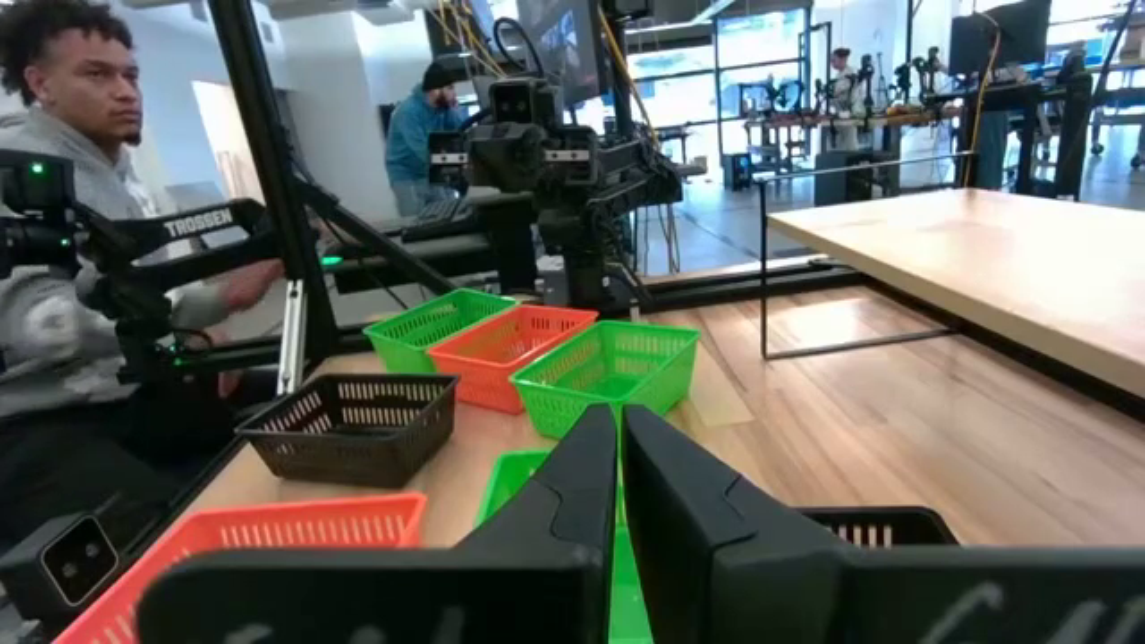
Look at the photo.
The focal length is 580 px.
> To group a napkin with the orange basket at pixel (371, 521), which side of the photo, right or left, should it be placed on?
[1] left
[2] right
[1]
> For someone standing behind the camera and looking the same way, is the orange basket at pixel (371, 521) to their left or right?
[1] left
[2] right
[1]
